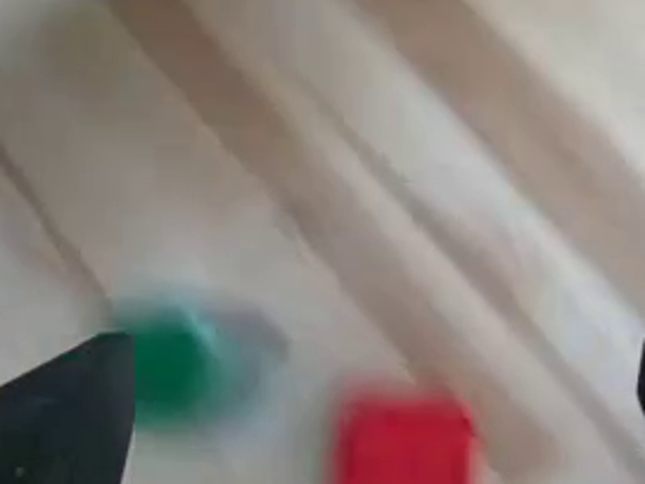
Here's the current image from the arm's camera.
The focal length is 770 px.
Which is nearer to the camera, would you say: the spot at pixel column 105, row 459 or the spot at pixel column 430, row 164?

The spot at pixel column 105, row 459

Looking at this photo, what's the depth of the spot at pixel column 69, row 157?

About 35.9 cm

How far is it from the spot at pixel column 181, row 238 over to the spot at pixel column 496, row 330?

About 14.6 cm

How far off is the spot at pixel column 496, row 330 from whoever took this picture?

About 33.1 cm

Work out how far the spot at pixel column 226, row 100 is from the camera's viewpoint.

About 35.5 cm

